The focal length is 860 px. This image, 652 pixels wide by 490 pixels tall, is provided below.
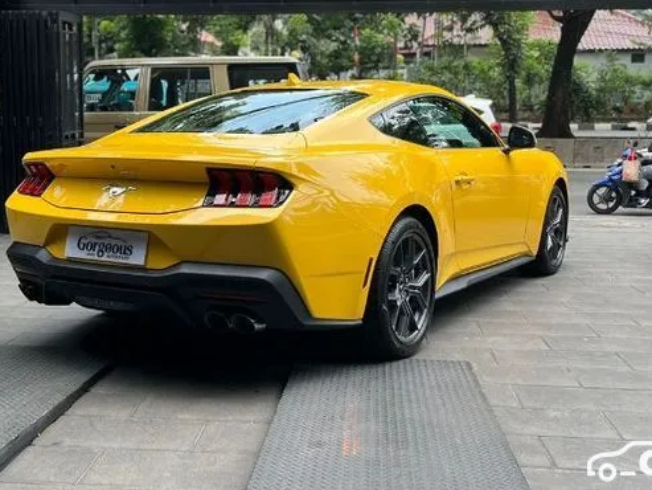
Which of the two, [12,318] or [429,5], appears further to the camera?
[429,5]

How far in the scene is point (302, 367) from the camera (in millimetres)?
4510

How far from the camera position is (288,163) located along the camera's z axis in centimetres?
386

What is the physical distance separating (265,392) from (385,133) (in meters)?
1.55

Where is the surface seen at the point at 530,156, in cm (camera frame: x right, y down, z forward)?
(154, -67, 655)

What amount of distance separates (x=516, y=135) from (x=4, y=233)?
19.5 ft

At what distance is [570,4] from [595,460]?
24.2ft

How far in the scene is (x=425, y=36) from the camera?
40840 millimetres

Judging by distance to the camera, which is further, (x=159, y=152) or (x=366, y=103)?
(x=366, y=103)

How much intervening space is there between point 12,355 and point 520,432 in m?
2.64

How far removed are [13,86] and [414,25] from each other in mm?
24625

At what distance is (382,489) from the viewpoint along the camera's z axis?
312cm

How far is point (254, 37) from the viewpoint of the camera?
111ft

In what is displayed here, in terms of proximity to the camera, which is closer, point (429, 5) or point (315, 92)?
point (315, 92)

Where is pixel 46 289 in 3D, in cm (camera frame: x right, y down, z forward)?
(-141, 22, 430)

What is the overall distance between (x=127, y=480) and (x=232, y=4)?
7515mm

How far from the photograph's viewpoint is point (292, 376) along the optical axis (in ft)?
14.2

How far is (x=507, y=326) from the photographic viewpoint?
18.2 feet

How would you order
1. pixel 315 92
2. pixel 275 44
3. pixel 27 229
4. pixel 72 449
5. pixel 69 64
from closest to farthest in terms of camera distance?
1. pixel 72 449
2. pixel 27 229
3. pixel 315 92
4. pixel 69 64
5. pixel 275 44

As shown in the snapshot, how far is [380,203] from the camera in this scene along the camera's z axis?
4.29 m

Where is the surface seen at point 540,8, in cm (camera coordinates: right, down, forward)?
(243, -269, 979)

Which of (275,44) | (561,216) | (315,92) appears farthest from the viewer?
(275,44)

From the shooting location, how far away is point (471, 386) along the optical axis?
4.24 m
